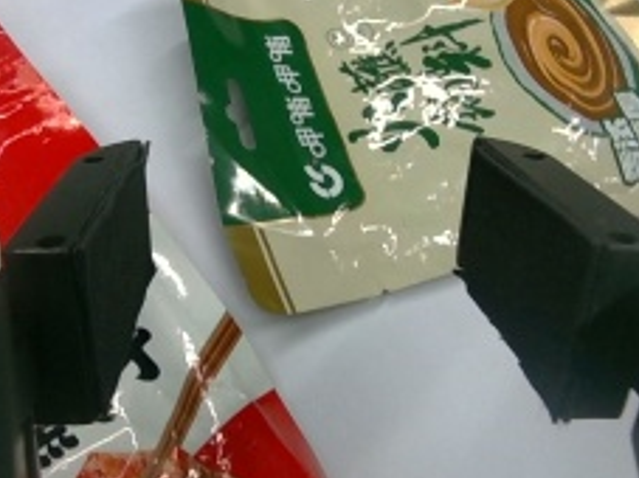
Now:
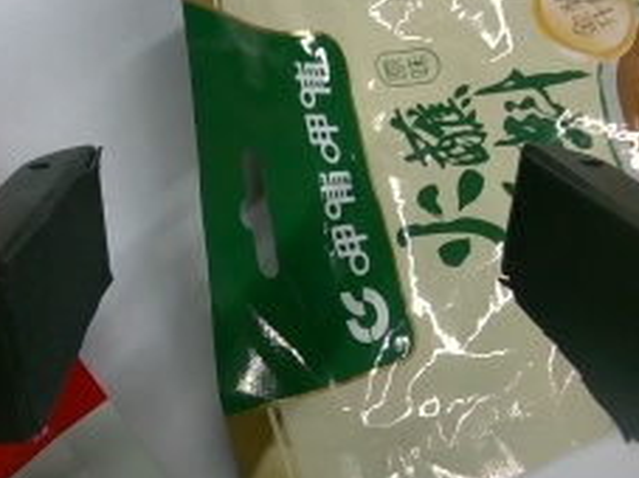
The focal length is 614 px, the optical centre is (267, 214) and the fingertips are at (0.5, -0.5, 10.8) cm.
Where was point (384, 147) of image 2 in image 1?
[335, 85]
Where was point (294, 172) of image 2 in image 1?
[266, 96]
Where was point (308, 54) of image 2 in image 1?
[274, 32]
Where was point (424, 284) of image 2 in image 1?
[369, 165]
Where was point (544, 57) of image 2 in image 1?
[449, 14]
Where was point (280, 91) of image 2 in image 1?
[254, 52]
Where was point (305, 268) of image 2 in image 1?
[276, 151]
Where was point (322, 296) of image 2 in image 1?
[290, 167]
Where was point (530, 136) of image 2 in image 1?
[443, 66]
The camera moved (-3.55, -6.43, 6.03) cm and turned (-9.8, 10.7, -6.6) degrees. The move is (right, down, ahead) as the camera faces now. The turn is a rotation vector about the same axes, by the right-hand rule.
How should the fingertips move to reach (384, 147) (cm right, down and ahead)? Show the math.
Same point in image 1: (335, 85)
Lens distortion: small
With the camera's turn undone = (335, 85) rotated by (9.8, -10.7, 6.6) degrees = (242, -26)
Shift in y = -26 - 147 = -173 px
Pixels from centre = -26 - 214 = -240 px
Depth = (focal length * move down - pixels from centre * move ahead) / shift = (614 * (-6.43) - (-240) * 6.03) / (-173) = (-3948.02 - (-1447.2)) / (-173) = -2500.82 / (-173) = 14.5 cm
Right of the camera = (x - centre x) * depth / focal length = (384 - 267) * 14.5 / 614 = 2.8 cm
Down from the camera = (y - centre y) * depth / focal length = (147 - 214) * 14.5 / 614 = -1.6 cm
Offset = (right, down, depth) - fingertips = (2.8, -1.6, 14.5) - (0.5, -0.5, 10.8) = (2.3, -1.1, 3.7) cm
Between the fingers? no
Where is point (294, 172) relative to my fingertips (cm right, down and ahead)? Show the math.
Same point in image 1: (266, 96)
Lens distortion: small
With the camera's turn undone = (266, 96) rotated by (9.8, -10.7, 6.6) degrees = (168, -27)
Shift in y = -27 - 172 = -199 px
Pixels from centre = -27 - 214 = -241 px
Depth = (focal length * move down - pixels from centre * move ahead) / shift = (614 * (-6.43) - (-241) * 6.03) / (-199) = (-3948.02 - (-1453.23)) / (-199) = -2494.79 / (-199) = 12.5 cm
Right of the camera = (x - centre x) * depth / focal length = (294 - 267) * 12.5 / 614 = 0.5 cm
Down from the camera = (y - centre y) * depth / focal length = (172 - 214) * 12.5 / 614 = -0.9 cm
Offset = (right, down, depth) - fingertips = (0.5, -0.9, 12.5) - (0.5, -0.5, 10.8) = (0.0, -0.4, 1.7) cm
Between the fingers? no
